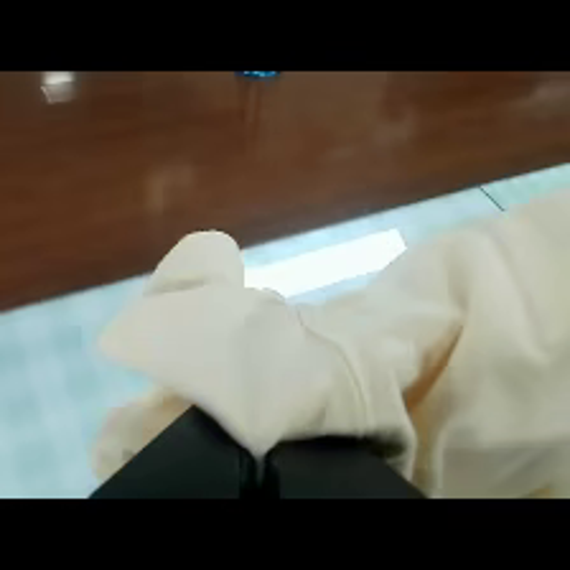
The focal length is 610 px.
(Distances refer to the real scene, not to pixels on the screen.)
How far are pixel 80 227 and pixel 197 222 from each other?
6.88 inches

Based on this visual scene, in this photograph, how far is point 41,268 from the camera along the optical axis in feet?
2.803

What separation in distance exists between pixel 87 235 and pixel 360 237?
1.388 ft

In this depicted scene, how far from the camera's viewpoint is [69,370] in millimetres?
768

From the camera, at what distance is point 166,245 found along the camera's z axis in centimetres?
91.2

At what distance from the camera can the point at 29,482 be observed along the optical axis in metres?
0.676

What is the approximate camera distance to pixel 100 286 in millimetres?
850

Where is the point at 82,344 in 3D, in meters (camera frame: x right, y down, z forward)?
(-0.236, 0.065, 0.791)

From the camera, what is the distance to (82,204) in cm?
94.2

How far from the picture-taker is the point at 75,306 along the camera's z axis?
824mm

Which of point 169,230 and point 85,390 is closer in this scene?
point 85,390

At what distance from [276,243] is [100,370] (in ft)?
1.107

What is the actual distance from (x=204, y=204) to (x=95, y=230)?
0.177m

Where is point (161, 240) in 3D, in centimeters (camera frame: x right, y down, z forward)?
(-15.6, -8.2, 91.6)

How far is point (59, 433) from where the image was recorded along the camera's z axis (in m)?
0.716

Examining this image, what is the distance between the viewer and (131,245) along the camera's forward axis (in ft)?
2.955

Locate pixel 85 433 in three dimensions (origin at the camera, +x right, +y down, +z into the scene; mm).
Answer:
(-212, 164, 719)

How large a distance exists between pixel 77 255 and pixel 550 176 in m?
0.864

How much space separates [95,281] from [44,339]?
0.366 ft
